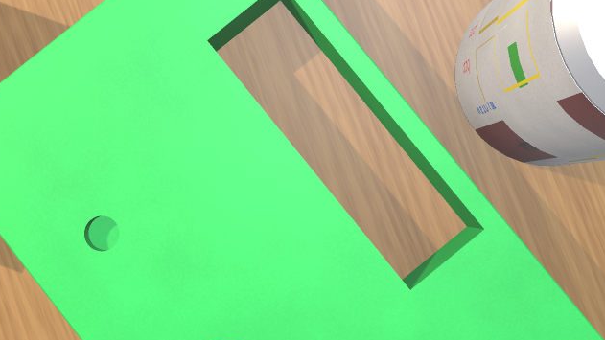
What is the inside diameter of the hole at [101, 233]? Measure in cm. Around 1.2 centimetres
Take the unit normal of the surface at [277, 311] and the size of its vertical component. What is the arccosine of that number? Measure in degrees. Around 0 deg
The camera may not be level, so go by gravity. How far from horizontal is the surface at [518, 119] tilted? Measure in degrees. Around 90 deg
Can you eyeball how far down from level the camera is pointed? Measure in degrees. Around 88 deg
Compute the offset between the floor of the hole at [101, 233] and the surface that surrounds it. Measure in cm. Around 0.7 centimetres
